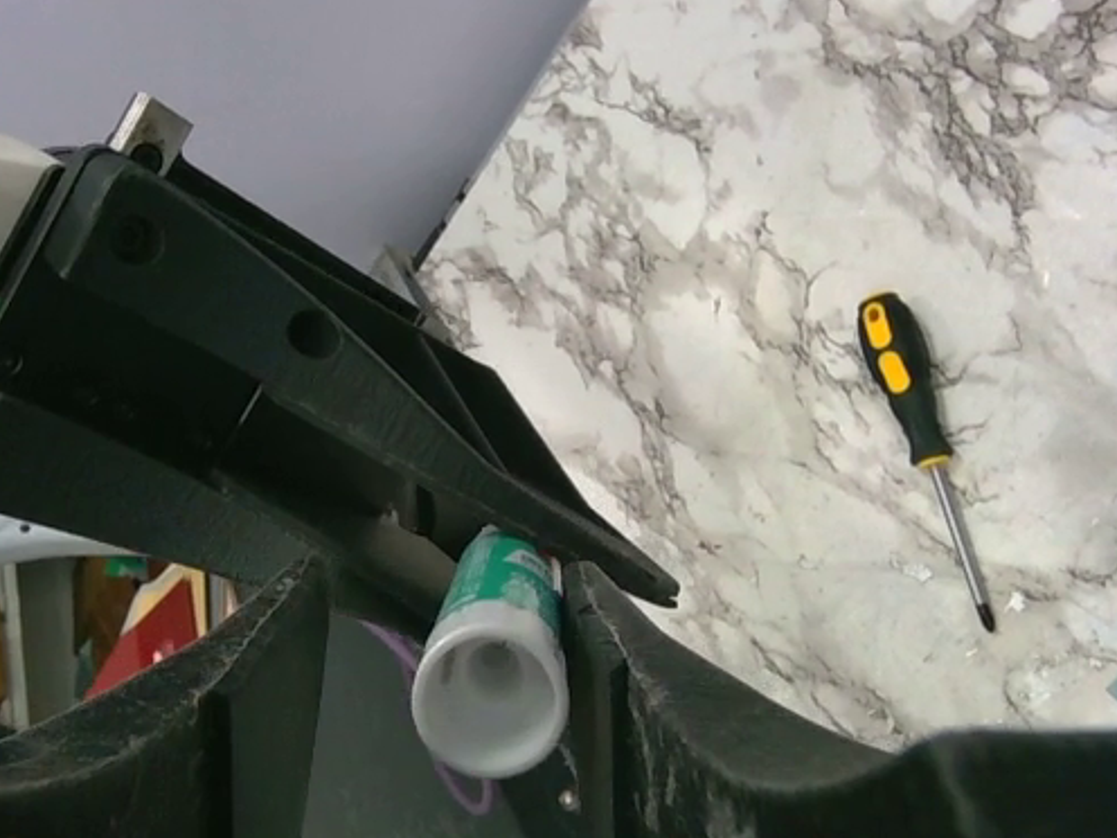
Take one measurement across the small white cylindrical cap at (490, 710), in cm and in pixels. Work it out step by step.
True size: about 2.5 cm
Endpoints: (490, 602), (490, 778)
Size in pixels = 778 - 602 = 176 px
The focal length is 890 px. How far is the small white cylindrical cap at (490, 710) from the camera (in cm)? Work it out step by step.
Distance from the camera = focal length * true size / size in pixels = 890 * 2.5 / 176 = 12.6 cm
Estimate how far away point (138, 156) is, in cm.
15.7
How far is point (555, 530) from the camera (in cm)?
16.1
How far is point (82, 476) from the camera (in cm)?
15.2
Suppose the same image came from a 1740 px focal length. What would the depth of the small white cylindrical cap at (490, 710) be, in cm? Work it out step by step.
Distance from the camera = focal length * true size / size in pixels = 1740 * 2.5 / 176 = 24.7 cm
